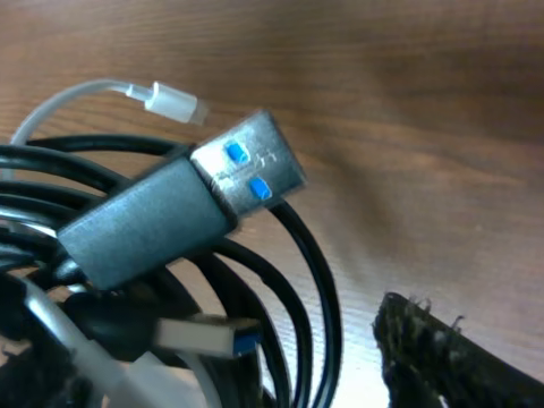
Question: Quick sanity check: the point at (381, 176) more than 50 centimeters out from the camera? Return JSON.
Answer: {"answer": false}

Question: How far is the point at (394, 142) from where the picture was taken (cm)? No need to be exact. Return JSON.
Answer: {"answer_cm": 24}

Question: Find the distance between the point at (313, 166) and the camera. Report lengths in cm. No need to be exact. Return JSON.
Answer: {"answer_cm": 27}

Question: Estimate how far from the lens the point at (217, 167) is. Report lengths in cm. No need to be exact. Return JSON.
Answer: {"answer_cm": 10}

